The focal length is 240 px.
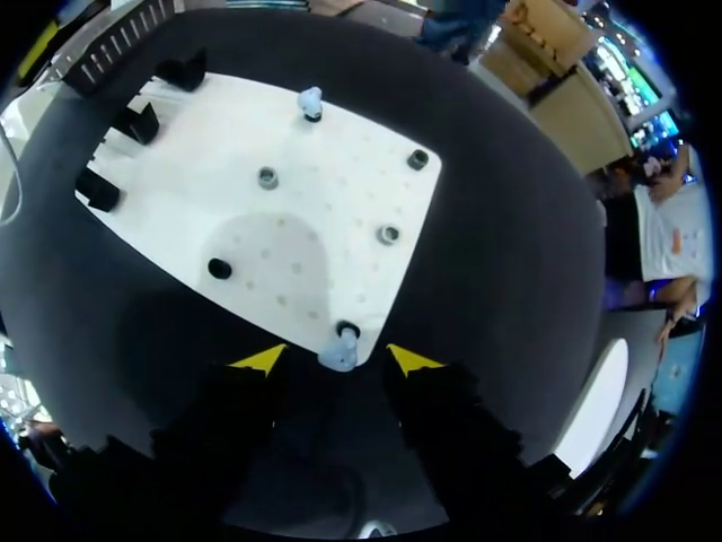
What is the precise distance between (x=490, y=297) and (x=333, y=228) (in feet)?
0.410

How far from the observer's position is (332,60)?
0.526 ft

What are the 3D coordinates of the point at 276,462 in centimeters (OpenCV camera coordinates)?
(-5.0, 14.2, 12.1)

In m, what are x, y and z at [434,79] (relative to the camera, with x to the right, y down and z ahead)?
(0.087, -0.184, 0.174)

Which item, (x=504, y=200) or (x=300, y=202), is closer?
(x=300, y=202)

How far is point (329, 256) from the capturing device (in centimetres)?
13.6

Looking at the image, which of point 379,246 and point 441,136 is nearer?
point 379,246

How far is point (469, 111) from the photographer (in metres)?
0.175

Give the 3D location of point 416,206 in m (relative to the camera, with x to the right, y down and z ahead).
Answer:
(0.045, -0.038, 0.149)

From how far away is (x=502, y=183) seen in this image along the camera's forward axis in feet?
0.556

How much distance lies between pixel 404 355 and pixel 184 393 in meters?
0.146

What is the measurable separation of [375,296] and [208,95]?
20.4cm

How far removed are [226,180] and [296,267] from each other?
74 mm

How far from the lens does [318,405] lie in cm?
13.1

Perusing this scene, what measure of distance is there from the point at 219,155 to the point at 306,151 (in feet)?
0.198

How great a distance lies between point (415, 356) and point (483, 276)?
0.317ft

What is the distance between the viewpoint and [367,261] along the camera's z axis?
13.9 cm

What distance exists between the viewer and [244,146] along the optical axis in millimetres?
136

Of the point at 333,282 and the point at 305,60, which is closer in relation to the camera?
the point at 333,282

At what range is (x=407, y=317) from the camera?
0.476ft

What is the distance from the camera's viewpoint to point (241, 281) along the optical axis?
0.129 meters
